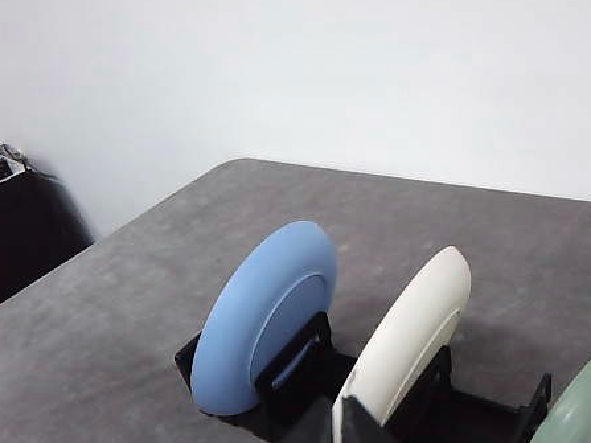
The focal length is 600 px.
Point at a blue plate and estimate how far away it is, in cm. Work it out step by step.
Pixel: (280, 286)
Endpoints: (197, 404), (323, 233)
Apparent size = √((323 − 197)² + (404 − 233)²) = 212 px
True size ≈ 18.4 cm
Distance = focal length × true size ÷ apparent size = 600 × 18.4 ÷ 212 = 52.1 cm
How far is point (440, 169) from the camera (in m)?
0.890
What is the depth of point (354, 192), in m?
0.936
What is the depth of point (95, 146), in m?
1.472
